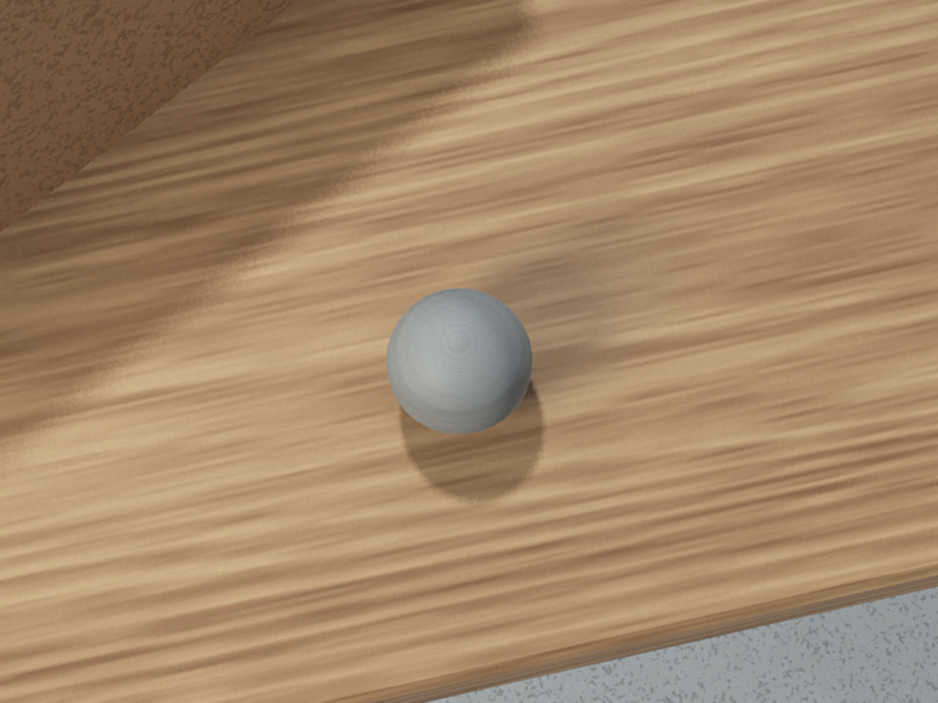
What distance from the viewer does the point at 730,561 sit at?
14.26 inches

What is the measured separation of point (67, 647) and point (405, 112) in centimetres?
13.0

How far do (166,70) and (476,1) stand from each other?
0.068 metres

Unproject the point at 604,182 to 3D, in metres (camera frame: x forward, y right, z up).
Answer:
(0.384, 0.028, 0.035)

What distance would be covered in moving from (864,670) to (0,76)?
78.0 cm

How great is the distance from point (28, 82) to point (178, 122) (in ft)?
0.165

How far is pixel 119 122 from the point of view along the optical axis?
0.381 meters

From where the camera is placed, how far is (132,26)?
1.160 feet

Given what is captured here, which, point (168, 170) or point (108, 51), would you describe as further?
point (168, 170)

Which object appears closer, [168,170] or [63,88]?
[63,88]

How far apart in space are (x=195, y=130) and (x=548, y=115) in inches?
2.93

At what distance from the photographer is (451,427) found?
353 millimetres

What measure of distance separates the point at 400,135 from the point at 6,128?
0.082 metres

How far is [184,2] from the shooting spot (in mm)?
360

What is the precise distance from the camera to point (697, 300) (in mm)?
377

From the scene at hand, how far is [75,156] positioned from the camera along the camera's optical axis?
380 millimetres

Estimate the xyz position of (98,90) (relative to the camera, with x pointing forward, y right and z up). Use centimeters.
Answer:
(36.4, -7.3, 5.2)

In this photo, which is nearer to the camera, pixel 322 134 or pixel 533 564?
pixel 533 564

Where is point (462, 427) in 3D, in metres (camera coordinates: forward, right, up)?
(0.352, -0.001, -0.014)

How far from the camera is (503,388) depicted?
34.9 centimetres

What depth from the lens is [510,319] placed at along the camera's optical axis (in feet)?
1.156
